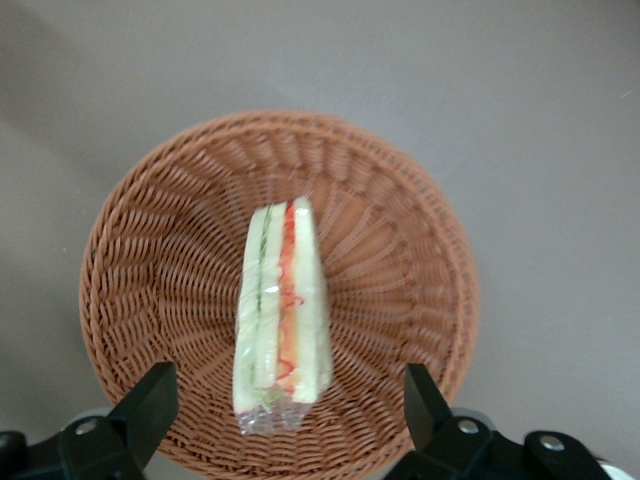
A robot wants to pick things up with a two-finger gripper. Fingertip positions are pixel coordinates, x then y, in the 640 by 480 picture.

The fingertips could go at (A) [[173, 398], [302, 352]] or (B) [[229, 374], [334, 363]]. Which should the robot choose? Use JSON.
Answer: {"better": "B", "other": "finger_hits_object"}

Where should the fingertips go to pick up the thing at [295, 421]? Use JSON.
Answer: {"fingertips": [[208, 339], [349, 327]]}

